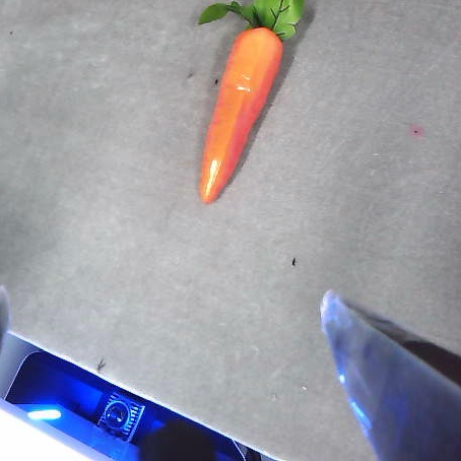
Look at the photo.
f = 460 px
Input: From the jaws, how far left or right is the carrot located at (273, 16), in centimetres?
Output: right by 8.3
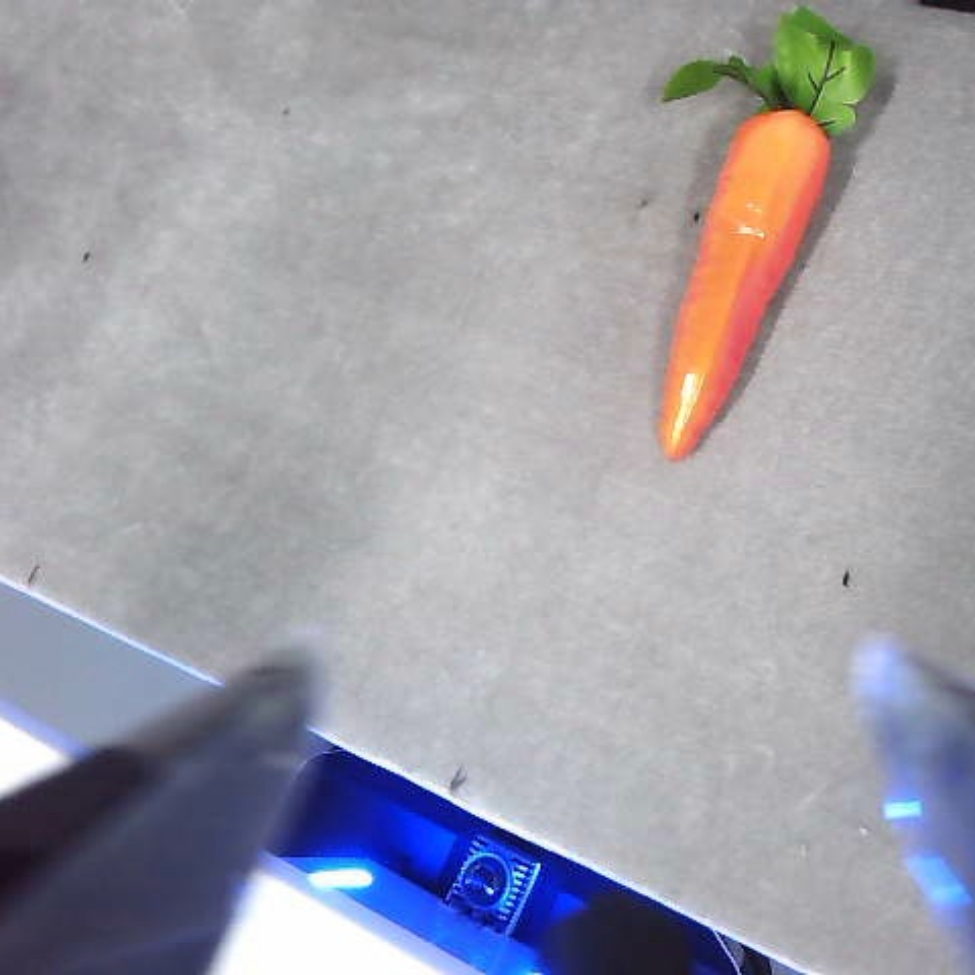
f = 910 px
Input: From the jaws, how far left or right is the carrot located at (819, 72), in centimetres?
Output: right by 8.7
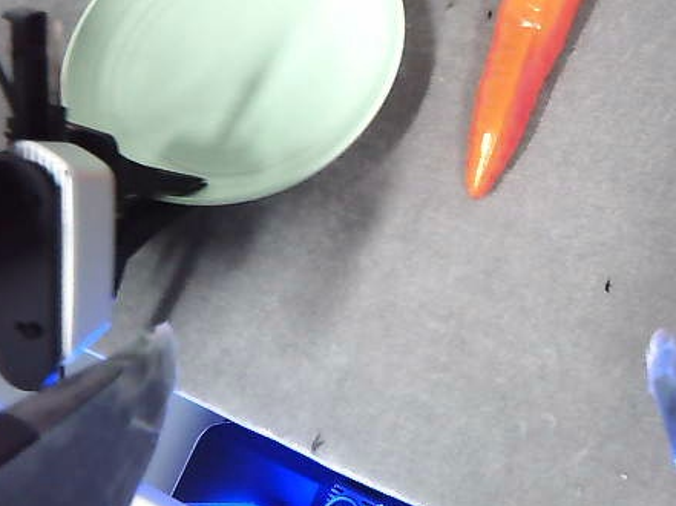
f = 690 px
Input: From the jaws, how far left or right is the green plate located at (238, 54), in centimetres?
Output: left by 10.7
